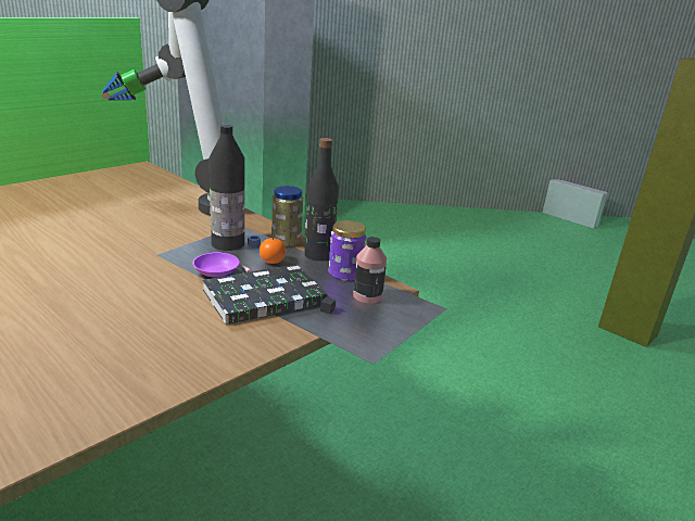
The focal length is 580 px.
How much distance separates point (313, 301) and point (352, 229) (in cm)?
20.2

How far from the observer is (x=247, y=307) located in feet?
3.89

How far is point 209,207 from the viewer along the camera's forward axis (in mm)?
1678

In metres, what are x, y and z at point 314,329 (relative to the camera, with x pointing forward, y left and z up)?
(1.178, 0.069, -0.140)

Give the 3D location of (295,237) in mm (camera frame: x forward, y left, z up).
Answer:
(1524, 137, 62)

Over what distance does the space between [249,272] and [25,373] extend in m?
0.51

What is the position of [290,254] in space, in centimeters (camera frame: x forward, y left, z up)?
(149.1, 14.8, 1.6)

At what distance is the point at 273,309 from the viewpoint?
121.0 centimetres

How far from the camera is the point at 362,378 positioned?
88.76 inches

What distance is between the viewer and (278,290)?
1.26 m

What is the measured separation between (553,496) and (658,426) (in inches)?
24.08

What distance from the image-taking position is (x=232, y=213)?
1.44 meters

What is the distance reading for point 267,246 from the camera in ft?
4.59

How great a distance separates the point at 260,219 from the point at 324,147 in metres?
0.41

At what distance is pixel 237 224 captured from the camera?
1.46 meters

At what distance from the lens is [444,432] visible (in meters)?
2.02

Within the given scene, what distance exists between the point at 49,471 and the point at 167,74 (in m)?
1.27

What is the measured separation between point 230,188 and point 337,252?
312 millimetres
